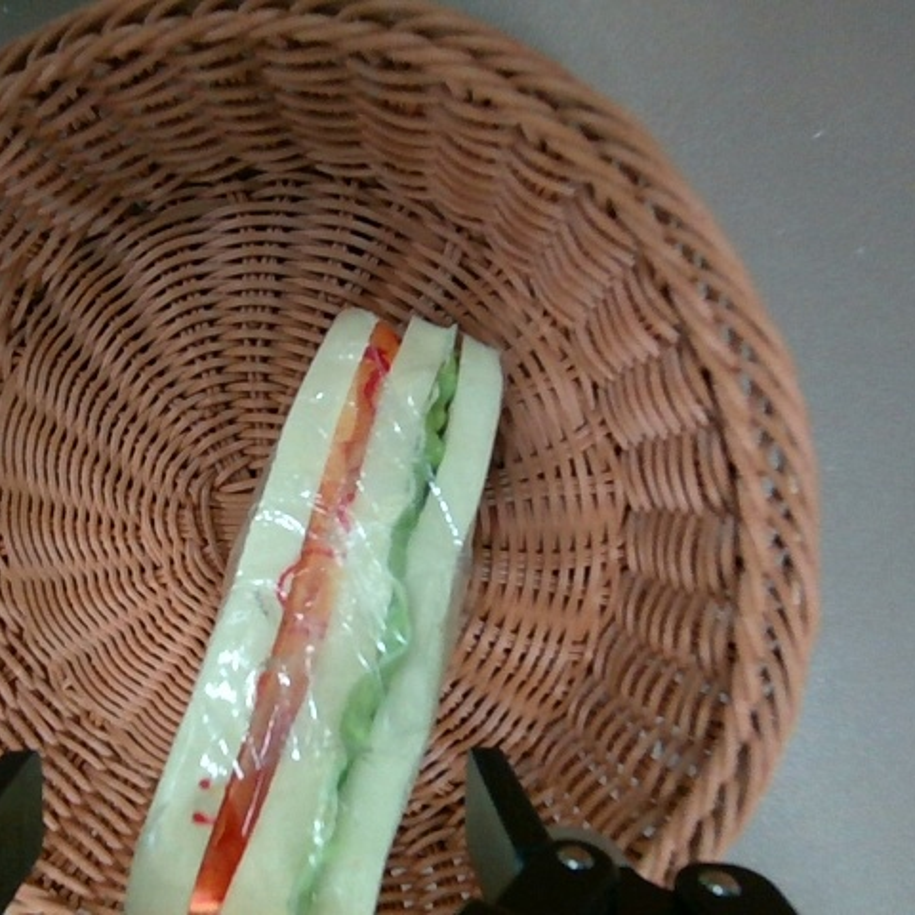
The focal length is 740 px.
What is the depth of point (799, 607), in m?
0.170
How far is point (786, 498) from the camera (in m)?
0.167
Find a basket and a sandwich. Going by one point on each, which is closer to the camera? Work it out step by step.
Basket: pixel (94, 267), depth ≈ 23.5 cm
Sandwich: pixel (290, 772), depth ≈ 15.7 cm
Comparison: 15.7 < 23.5
Closer to the camera: sandwich
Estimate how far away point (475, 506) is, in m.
0.183
